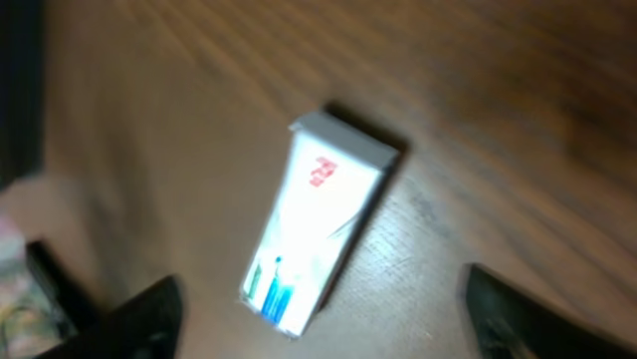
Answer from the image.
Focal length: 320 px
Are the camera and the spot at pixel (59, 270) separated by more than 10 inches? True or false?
true
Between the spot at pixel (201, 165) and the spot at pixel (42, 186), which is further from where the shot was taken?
the spot at pixel (42, 186)
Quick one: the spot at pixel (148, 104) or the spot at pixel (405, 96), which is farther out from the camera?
the spot at pixel (148, 104)
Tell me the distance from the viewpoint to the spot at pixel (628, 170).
4.6 inches
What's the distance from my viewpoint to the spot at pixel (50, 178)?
15.5 inches
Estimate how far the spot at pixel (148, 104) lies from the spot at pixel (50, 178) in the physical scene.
9.7 inches
